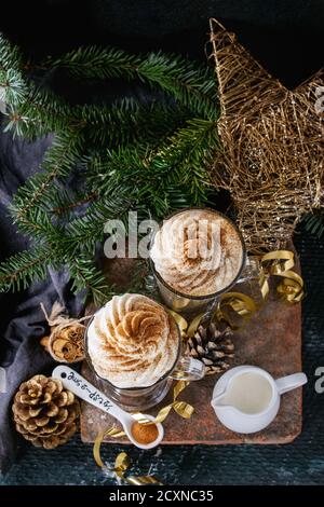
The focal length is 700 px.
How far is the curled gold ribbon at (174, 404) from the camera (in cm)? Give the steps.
Edge pixels: (187, 381), (161, 422)
Physical size ≈ 6.9 cm
Size in the image = sqrt((187 - 161)^2 + (422 - 381)^2) = 49 px
Distance = focal length * physical size / size in the image = 700 * 6.9 / 49 = 98.6 cm
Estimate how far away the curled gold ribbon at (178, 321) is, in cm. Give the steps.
Edge pixels: (169, 309), (184, 337)
Physical size ≈ 4.6 cm
Size in the image = sqrt((184 - 169)^2 + (337 - 309)^2) = 32 px
Distance = focal length * physical size / size in the image = 700 * 4.6 / 32 = 100.6 cm
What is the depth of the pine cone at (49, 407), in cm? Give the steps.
Edge pixels: (44, 375), (45, 449)
Physical size ≈ 11.0 cm
Size in the image = sqrt((45 - 44)^2 + (449 - 375)^2) = 74 px
Distance = focal length * physical size / size in the image = 700 * 11.0 / 74 = 104.1 cm
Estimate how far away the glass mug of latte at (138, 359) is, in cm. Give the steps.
Edge pixels: (106, 303), (165, 397)
Physical size ≈ 13.6 cm
Size in the image = sqrt((165 - 106)^2 + (397 - 303)^2) = 111 px
Distance = focal length * physical size / size in the image = 700 * 13.6 / 111 = 85.8 cm
